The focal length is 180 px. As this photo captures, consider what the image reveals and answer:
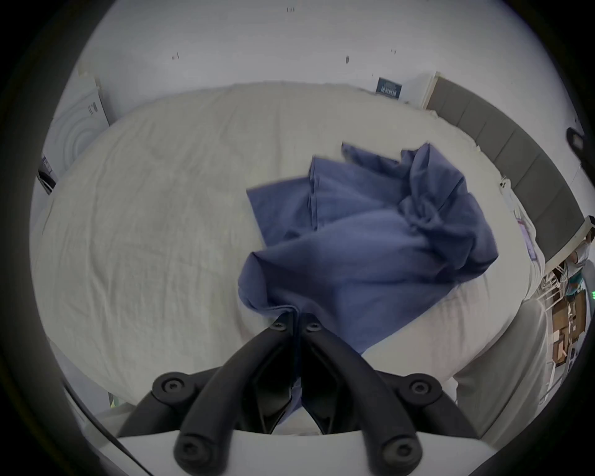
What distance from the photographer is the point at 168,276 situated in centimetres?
14.0

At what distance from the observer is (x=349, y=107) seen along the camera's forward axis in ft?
1.36

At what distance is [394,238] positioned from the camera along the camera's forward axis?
0.565ft

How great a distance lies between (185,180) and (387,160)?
0.30 m

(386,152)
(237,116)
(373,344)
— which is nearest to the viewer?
(373,344)

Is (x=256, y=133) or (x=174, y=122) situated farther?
(x=174, y=122)

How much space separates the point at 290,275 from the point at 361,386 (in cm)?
11.0

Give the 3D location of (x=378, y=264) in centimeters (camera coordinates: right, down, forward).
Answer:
(7.8, 2.5, 15.9)

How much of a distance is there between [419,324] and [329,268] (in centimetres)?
11.6

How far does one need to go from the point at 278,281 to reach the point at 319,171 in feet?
0.49

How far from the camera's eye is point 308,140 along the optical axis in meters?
0.27

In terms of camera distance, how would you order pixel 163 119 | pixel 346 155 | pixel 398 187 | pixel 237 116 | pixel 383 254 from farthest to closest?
pixel 163 119 → pixel 237 116 → pixel 346 155 → pixel 398 187 → pixel 383 254

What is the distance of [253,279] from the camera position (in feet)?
0.46

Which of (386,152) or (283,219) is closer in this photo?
(283,219)

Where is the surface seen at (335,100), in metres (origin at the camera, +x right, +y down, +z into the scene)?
(0.121, -0.450, 0.448)

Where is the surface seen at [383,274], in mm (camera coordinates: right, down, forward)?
(83, 35, 157)

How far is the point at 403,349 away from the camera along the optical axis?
127 mm

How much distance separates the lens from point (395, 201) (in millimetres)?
208

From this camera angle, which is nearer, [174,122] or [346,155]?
[346,155]

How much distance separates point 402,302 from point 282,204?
161 millimetres

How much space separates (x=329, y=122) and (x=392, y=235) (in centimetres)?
29.3

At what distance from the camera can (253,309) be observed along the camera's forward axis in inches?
5.22

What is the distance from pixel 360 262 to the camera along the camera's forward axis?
0.16 metres
